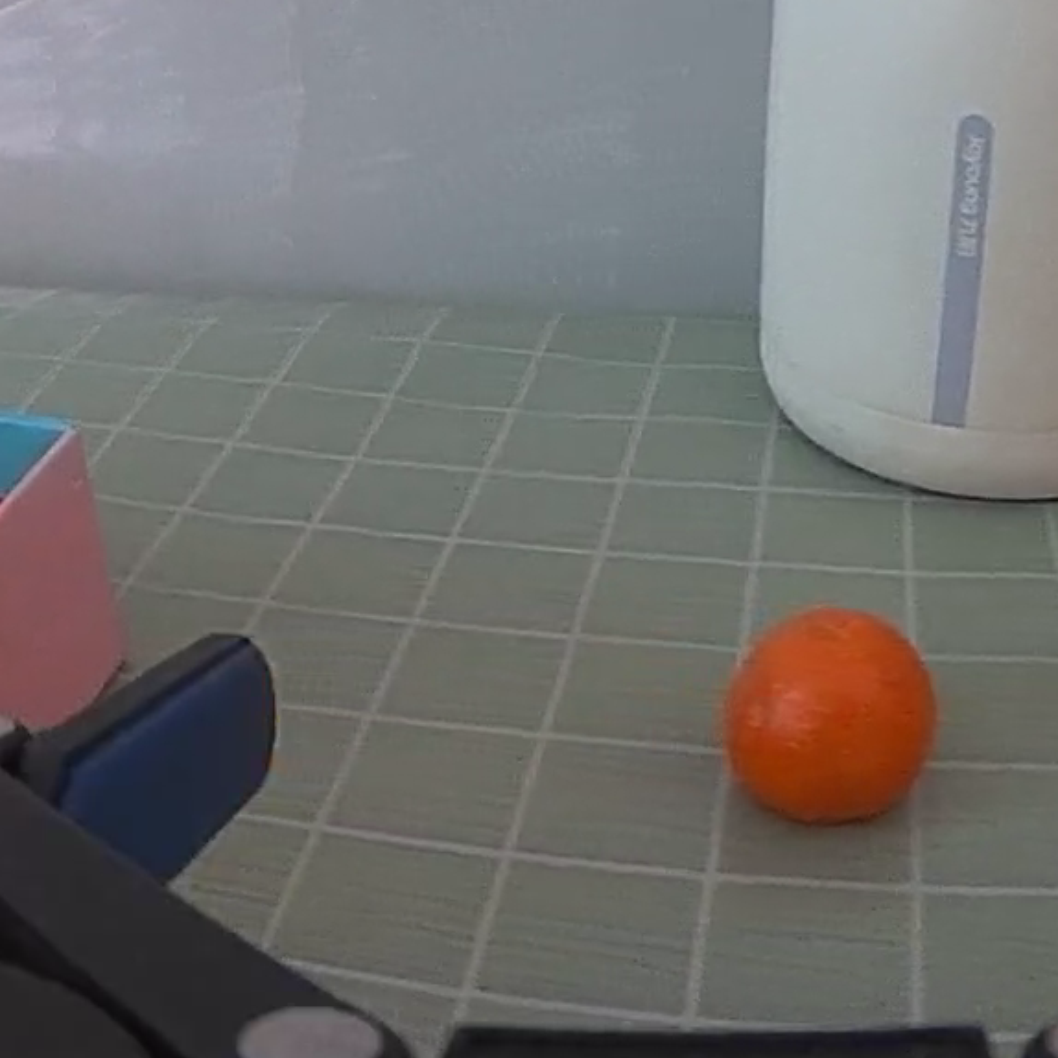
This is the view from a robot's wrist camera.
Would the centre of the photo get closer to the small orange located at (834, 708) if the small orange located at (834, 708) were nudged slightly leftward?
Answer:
yes
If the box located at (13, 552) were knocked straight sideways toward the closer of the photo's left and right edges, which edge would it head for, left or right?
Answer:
left
